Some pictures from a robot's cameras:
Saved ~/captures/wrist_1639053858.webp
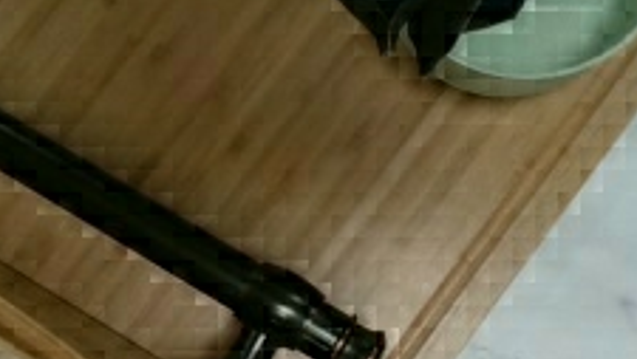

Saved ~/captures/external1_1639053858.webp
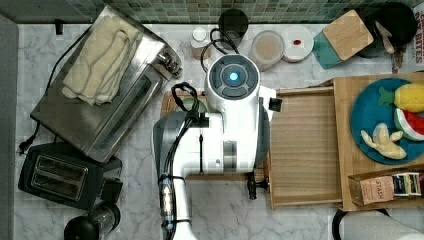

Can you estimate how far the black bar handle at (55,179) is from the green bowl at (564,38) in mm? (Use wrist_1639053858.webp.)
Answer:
236 millimeters
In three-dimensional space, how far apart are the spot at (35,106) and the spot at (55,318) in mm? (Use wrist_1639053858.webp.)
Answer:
120 millimeters
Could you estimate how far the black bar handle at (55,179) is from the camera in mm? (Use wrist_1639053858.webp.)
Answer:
339 millimeters
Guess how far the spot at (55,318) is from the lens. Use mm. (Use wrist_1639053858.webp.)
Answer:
344 millimeters
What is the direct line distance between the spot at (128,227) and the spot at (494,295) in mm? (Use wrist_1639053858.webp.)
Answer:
172 millimeters
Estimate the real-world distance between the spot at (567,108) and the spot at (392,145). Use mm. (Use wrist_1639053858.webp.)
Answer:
82 millimeters
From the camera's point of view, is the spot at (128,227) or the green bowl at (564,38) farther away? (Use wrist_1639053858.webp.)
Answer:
the green bowl at (564,38)
